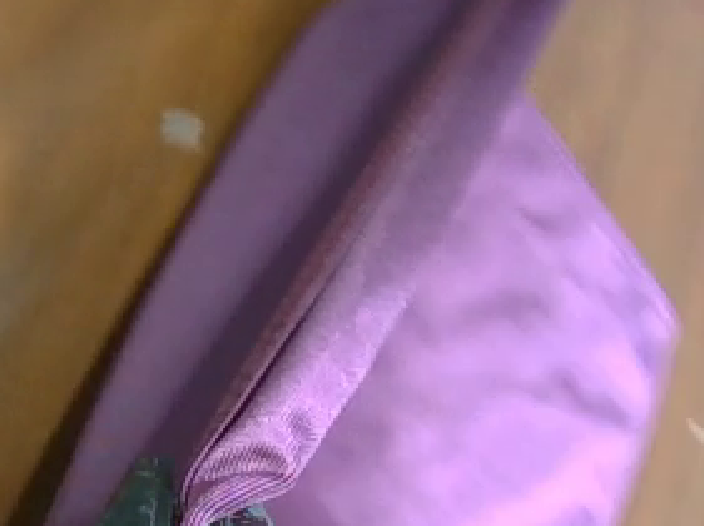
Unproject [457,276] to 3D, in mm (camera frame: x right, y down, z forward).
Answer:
(30, 5, 297)

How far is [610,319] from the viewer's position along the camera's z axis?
14.39 inches

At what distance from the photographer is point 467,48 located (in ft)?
0.722

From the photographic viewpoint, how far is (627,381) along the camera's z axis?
370 mm

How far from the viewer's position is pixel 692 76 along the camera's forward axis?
437 millimetres

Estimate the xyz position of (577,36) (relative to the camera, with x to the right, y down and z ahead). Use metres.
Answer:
(0.077, -0.078, 0.370)

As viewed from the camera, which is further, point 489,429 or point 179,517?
point 489,429

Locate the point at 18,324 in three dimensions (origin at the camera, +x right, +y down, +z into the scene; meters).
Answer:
(-0.067, 0.012, 0.190)

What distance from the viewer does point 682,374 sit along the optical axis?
16.09 inches

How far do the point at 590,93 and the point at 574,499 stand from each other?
0.143 m

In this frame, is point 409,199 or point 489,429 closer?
point 409,199

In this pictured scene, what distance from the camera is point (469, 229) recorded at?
0.304m

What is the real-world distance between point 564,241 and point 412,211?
0.542 ft

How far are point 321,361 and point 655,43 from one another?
0.297 meters

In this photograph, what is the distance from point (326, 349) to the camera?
6.41 inches

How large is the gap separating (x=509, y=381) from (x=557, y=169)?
77 mm

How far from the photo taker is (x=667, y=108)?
41.9cm

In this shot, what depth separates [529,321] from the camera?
326mm

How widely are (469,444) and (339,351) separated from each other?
137 millimetres

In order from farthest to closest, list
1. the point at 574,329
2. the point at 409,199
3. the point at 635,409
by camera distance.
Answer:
the point at 635,409
the point at 574,329
the point at 409,199

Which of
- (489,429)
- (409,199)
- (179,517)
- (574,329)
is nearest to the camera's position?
(179,517)

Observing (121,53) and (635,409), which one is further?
(635,409)

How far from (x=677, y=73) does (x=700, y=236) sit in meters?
0.066
